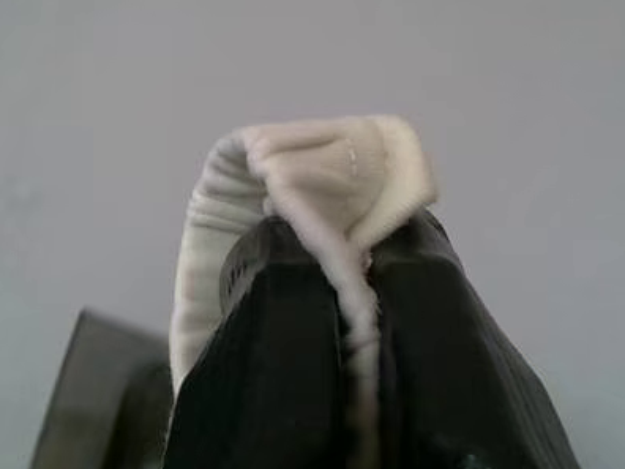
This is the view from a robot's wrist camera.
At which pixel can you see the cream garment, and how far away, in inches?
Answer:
[311, 179], 3 in
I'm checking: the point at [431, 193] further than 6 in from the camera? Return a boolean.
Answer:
false
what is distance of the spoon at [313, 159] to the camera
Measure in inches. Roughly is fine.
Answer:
There isn't a spoon in this view.
